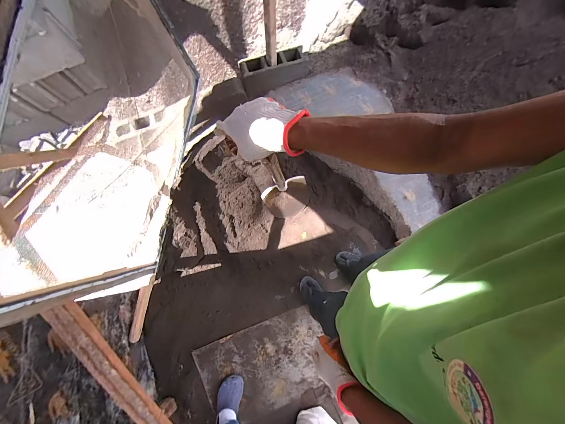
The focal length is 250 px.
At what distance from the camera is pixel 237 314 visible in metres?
1.27

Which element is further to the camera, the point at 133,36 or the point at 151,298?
the point at 151,298

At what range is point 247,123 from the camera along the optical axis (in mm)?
370

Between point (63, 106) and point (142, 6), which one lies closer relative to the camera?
point (142, 6)

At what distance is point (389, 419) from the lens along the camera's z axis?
1.191 ft

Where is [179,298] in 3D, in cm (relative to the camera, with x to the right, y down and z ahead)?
(-52.7, 43.9, 126.4)

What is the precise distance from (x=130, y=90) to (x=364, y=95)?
1.49 m

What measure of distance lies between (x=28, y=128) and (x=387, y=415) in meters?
2.18

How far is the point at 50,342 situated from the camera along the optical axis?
2.494 feet

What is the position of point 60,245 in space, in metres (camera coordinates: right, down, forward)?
(-1.247, 0.186, 1.393)

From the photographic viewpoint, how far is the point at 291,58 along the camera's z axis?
1477 millimetres

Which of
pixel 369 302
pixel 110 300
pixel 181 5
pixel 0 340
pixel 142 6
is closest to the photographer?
pixel 369 302

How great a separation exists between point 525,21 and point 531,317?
5.491 feet

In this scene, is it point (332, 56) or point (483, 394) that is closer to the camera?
point (483, 394)

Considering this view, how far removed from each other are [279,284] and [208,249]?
1.378 feet

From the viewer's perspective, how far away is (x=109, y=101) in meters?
1.55

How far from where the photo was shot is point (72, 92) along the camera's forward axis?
143.0 centimetres

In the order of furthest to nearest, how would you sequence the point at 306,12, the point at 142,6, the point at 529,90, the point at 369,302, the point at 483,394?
the point at 306,12
the point at 529,90
the point at 142,6
the point at 369,302
the point at 483,394

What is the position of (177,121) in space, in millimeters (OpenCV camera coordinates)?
(-477, -410, 1126)

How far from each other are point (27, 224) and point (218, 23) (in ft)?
5.46

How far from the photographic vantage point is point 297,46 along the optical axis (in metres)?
1.52

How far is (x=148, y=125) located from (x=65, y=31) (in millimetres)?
574

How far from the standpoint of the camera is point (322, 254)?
132.2cm
